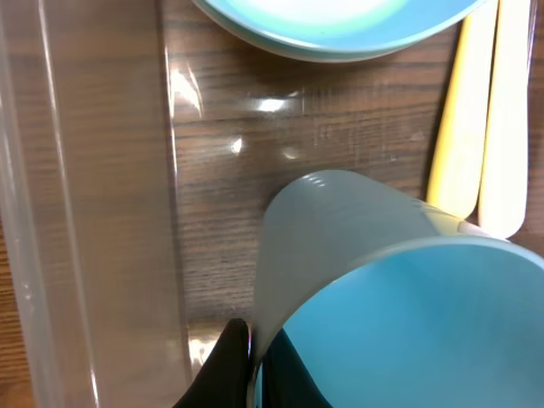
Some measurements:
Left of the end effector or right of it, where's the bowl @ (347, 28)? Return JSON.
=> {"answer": "right"}
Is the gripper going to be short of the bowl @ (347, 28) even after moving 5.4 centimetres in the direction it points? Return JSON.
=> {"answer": true}
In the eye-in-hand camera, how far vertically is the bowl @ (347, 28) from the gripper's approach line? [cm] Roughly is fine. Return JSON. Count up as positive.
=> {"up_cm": 7}
